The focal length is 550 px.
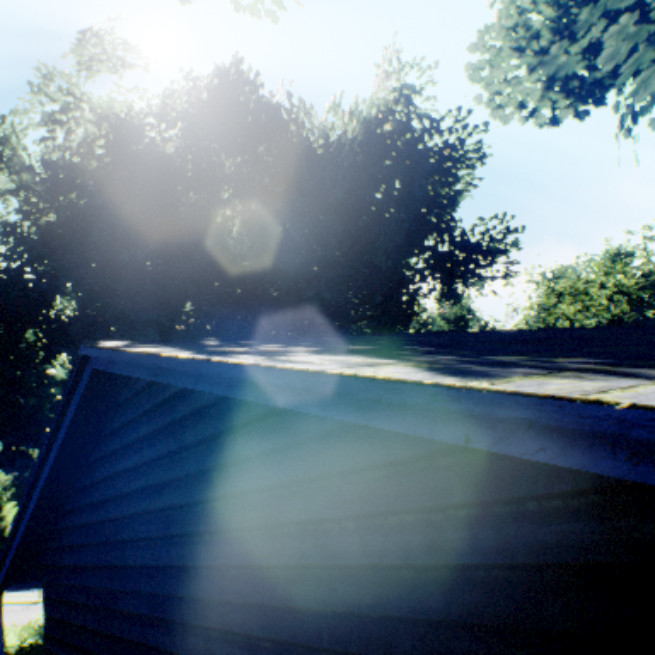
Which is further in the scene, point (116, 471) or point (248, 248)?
point (248, 248)

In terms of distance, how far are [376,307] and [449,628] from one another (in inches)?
1013

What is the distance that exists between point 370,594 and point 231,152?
71.4ft

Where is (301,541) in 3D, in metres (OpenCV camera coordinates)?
(-0.18, 1.29, 3.43)

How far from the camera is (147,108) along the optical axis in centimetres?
2139

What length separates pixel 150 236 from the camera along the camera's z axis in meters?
19.8

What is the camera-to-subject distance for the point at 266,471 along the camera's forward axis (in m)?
3.69

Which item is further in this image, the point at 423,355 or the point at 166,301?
the point at 166,301

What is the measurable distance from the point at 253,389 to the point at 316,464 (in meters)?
0.73

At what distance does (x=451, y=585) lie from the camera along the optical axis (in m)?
2.62

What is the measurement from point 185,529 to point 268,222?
756 inches

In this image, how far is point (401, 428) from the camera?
2115 mm

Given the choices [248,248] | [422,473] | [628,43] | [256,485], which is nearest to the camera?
[422,473]

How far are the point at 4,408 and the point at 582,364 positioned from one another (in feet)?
72.4

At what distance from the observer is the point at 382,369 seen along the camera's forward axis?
2.38m

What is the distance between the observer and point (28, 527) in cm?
708

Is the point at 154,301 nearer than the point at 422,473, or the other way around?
the point at 422,473

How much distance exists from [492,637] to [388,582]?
575 mm

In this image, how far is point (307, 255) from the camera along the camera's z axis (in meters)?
23.6

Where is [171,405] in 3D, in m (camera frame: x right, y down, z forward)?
(-1.41, 0.69, 4.80)

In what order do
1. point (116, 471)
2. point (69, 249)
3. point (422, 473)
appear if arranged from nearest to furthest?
1. point (422, 473)
2. point (116, 471)
3. point (69, 249)

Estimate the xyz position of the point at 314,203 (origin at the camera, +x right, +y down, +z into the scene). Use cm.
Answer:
(-58, -481, 2087)

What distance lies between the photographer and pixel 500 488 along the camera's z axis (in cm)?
242
